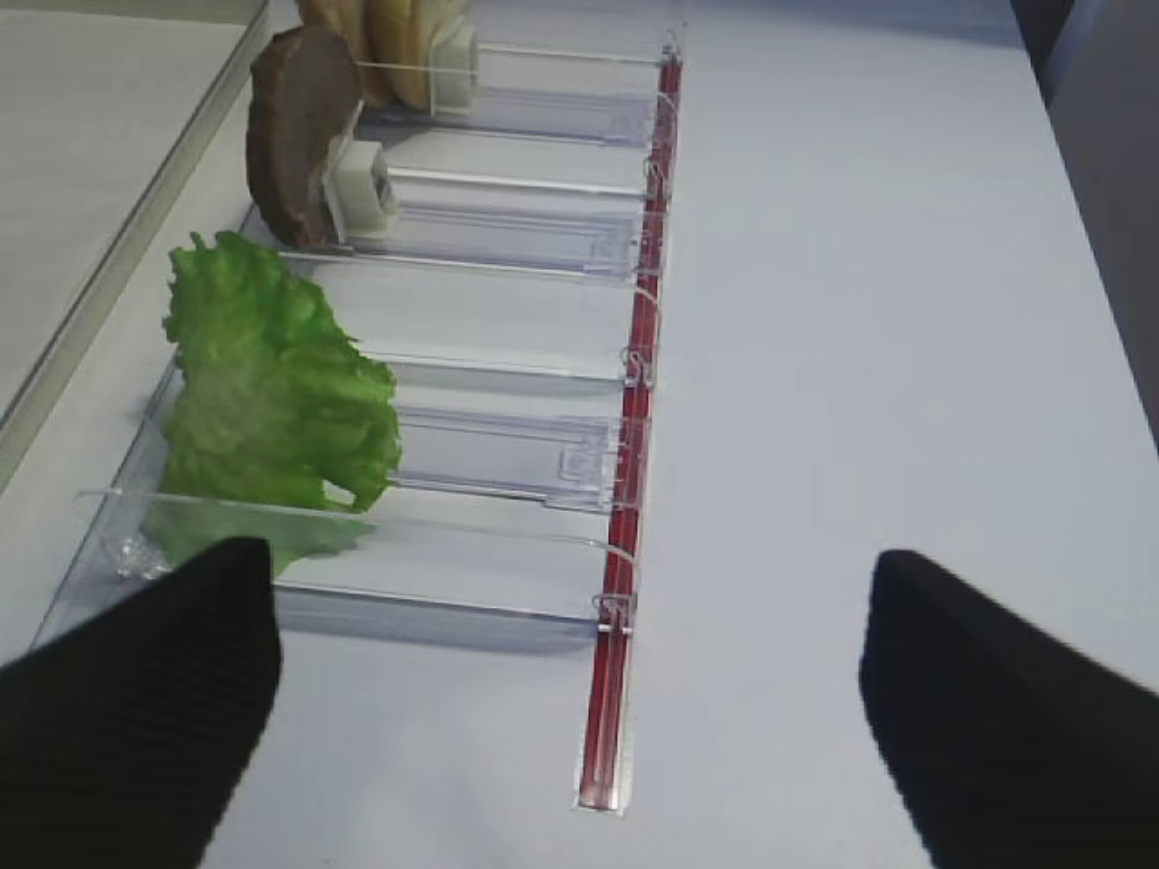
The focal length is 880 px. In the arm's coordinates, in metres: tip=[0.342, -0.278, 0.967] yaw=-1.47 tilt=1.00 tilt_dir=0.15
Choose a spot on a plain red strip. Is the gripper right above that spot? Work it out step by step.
Plain red strip: pixel (625, 545)
Where the gripper would land: (621, 844)
Gap right in the picture: about 0.004 m
Gap up in the picture: about 0.100 m
Picture right, in the arm's axes = (cos(yaw), sin(yaw)) = (cos(-1.47), sin(-1.47)) = (0.101, -0.995)
Picture up, in the arm's axes = (-sin(yaw), cos(yaw)) = (0.995, 0.101)
Move = gap right * picture right + gap up * picture up = 0.004 * (0.101, -0.995) + 0.100 * (0.995, 0.101) = (0.100, 0.006) m
Target = tip + move = (0.342, -0.278) + (0.100, 0.006) = (0.442, -0.272) m
Length of the move = sqrt(0.100^2 + 0.006^2) = 0.100 m
Lined up (within 0.02 m)? 0.100 >= 0.02, so no
